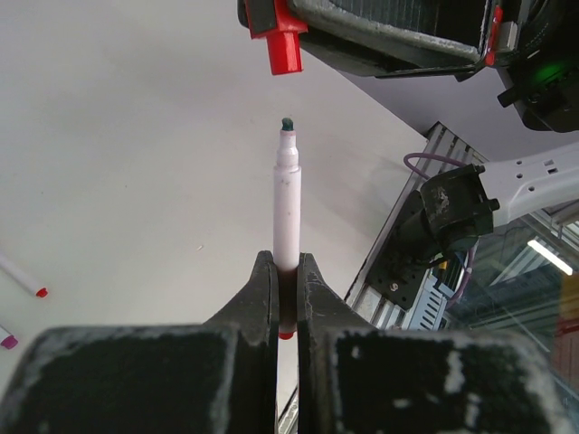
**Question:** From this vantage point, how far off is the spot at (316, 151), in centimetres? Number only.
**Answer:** 54.7

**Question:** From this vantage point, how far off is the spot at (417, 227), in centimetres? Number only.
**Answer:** 45.8

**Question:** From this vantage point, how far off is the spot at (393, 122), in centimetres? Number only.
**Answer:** 65.4

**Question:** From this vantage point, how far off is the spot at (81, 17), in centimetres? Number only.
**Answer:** 51.1

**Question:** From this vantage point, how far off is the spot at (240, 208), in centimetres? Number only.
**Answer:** 45.1

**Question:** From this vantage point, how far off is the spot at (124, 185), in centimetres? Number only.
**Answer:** 41.0

